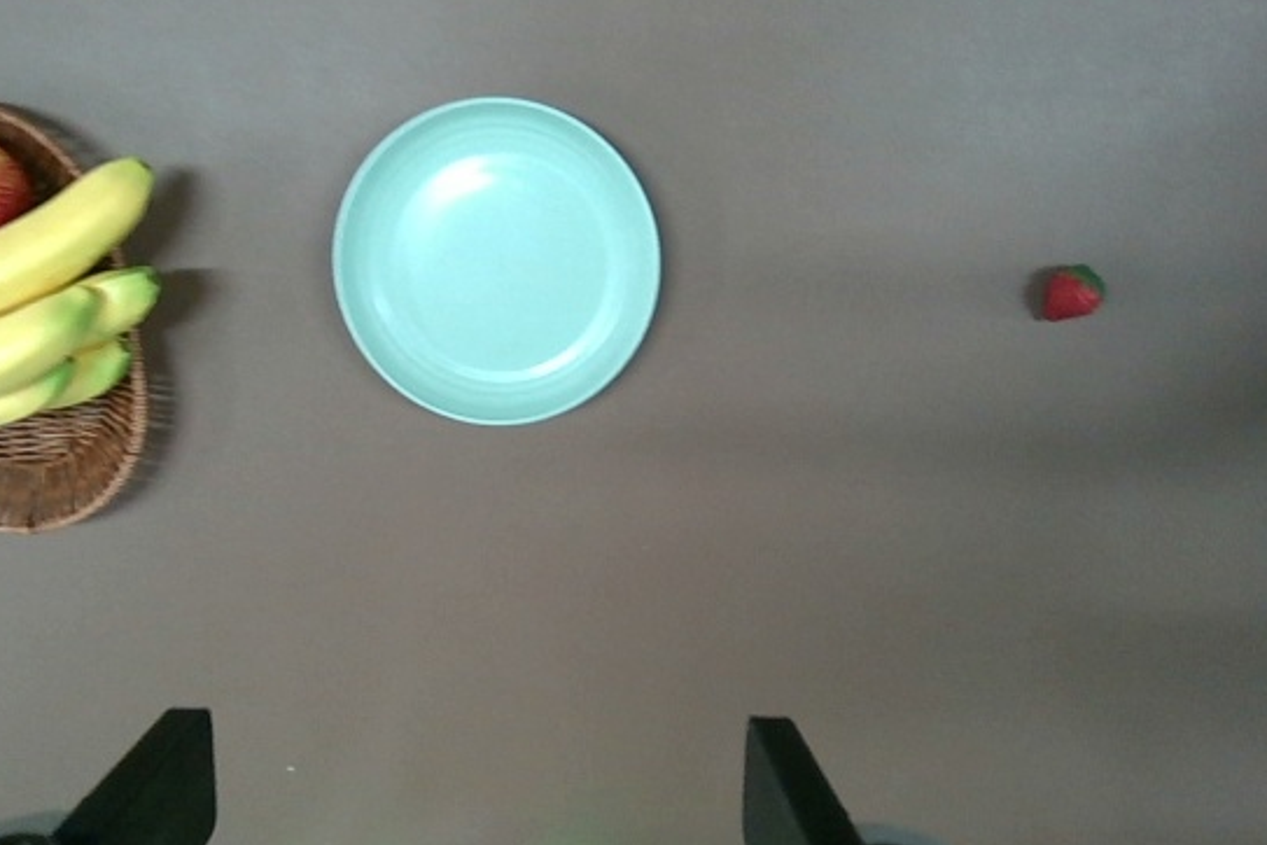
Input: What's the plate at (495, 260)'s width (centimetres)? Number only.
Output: 20.1
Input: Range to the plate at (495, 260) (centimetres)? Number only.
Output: 57.2
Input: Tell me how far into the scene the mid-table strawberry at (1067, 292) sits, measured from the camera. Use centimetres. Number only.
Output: 54.0
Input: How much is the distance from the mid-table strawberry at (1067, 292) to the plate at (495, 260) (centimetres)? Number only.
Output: 34.7
